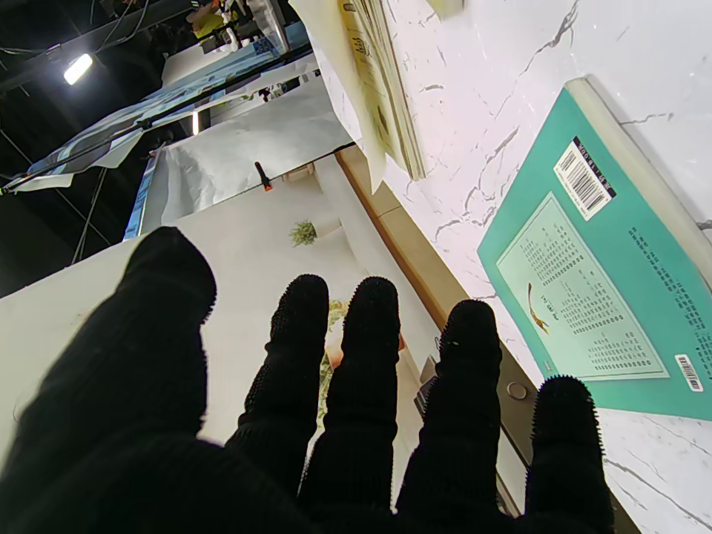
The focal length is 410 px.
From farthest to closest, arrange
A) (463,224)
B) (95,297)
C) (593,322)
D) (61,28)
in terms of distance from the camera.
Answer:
1. (61,28)
2. (95,297)
3. (463,224)
4. (593,322)

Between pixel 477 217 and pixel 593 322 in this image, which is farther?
pixel 477 217

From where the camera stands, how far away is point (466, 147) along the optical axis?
0.999 ft

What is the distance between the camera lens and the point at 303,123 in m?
2.38

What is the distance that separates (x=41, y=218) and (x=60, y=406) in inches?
170.00

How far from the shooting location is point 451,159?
0.34m

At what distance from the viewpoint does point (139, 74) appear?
5.09 meters

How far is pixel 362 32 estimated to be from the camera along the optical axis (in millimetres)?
401

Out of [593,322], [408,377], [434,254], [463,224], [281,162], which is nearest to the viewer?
[593,322]

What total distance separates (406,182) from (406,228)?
308 millimetres

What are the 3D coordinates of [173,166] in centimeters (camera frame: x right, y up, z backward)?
(-120.7, 66.1, -268.9)

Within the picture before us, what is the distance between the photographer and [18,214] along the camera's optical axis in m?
3.22

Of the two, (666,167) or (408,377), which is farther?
(408,377)

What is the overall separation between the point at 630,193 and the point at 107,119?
2.17 metres

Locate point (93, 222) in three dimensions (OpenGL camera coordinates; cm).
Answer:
(-263.0, 44.0, -405.5)

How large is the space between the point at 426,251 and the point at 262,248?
1.354ft

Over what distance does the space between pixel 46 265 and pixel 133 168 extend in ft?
4.62

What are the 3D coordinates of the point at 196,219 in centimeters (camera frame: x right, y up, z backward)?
(-45.5, 13.3, -115.6)

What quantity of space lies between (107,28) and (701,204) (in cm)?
113.1

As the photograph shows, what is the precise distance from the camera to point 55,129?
4.00 meters

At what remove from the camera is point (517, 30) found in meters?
0.19

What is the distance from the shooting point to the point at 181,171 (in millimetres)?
2597
